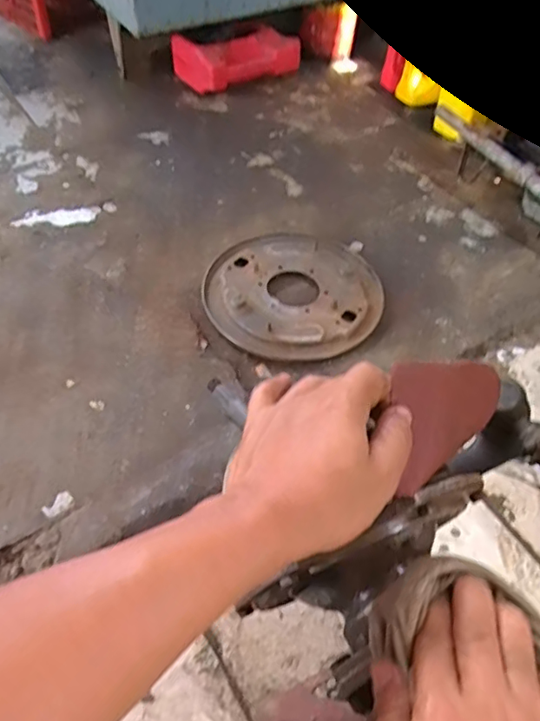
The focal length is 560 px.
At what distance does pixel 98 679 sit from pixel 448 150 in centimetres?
121.4

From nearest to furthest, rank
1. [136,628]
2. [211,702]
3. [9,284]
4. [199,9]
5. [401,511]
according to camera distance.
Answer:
[136,628], [401,511], [211,702], [9,284], [199,9]

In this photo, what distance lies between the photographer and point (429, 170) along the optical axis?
1.157 m

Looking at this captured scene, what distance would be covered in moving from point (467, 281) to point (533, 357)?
170 millimetres

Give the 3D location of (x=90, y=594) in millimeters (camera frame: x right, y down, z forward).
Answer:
(-70, 91, 220)

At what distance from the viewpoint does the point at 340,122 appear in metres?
1.227

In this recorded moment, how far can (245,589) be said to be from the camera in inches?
10.19

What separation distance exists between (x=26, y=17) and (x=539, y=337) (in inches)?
49.60

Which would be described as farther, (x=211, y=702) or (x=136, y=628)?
(x=211, y=702)

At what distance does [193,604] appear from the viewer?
241 millimetres

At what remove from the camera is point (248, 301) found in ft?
2.968

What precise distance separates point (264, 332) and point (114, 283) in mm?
274

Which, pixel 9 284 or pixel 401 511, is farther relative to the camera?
pixel 9 284

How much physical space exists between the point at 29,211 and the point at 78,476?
0.537m

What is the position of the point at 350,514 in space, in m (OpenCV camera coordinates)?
(0.041, 0.078, 0.284)

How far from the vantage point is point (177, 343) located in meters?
0.878

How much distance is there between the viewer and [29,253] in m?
0.972

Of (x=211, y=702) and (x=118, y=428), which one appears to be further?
(x=118, y=428)

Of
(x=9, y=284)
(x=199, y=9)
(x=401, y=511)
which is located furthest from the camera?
(x=199, y=9)

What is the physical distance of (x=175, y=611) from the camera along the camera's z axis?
23.6 cm

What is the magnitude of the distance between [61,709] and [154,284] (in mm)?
790

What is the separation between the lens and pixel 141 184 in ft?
3.528

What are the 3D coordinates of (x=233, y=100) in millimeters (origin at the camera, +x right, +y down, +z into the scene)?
(-79, -573, 1237)
